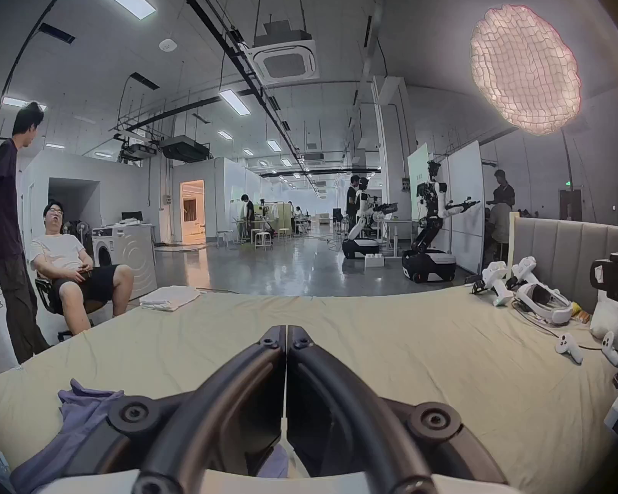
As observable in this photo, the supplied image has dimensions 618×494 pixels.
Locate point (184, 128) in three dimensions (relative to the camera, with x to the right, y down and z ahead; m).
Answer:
(-3.992, -3.854, 5.544)

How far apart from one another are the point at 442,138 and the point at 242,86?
6384mm

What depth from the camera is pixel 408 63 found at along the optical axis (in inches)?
154.66

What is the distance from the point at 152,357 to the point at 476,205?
3.33 metres

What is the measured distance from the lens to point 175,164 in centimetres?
646.0

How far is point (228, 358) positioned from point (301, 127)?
8313 mm

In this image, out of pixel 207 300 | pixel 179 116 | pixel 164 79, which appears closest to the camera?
pixel 207 300

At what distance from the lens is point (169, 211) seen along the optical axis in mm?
6358

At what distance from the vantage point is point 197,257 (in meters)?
4.63

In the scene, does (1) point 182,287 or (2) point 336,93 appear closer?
(1) point 182,287

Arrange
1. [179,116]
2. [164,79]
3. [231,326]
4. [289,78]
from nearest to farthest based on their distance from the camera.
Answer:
[231,326] → [289,78] → [164,79] → [179,116]

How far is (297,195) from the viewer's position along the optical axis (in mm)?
7279

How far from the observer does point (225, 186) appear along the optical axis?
628.9 centimetres

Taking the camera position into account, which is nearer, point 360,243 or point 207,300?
point 207,300

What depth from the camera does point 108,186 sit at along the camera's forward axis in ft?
14.18

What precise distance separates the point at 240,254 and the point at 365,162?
16.759ft

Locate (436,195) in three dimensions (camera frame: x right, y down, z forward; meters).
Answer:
(1.577, -0.613, 2.331)

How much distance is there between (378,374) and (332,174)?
23.440ft

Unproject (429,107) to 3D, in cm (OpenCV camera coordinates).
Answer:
(399.6, -439.7, 537.4)

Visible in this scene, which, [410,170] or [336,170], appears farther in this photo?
[336,170]

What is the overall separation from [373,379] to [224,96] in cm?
474.3

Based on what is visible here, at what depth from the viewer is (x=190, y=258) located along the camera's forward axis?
465.3cm

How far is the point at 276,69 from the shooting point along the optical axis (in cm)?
262.4
